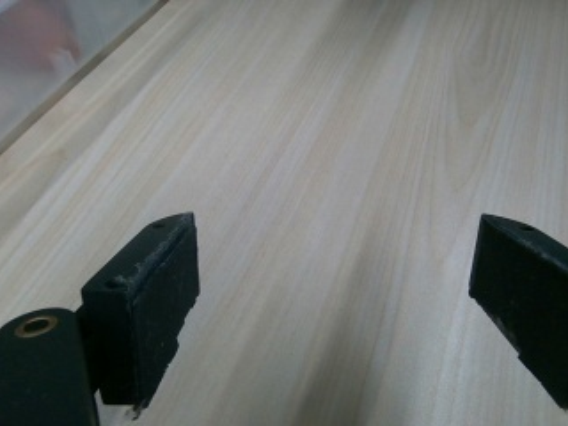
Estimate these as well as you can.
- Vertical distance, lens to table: 0.138 metres
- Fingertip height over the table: 0.039 metres
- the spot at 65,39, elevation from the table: 0.025 metres
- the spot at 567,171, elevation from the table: 0.000 metres
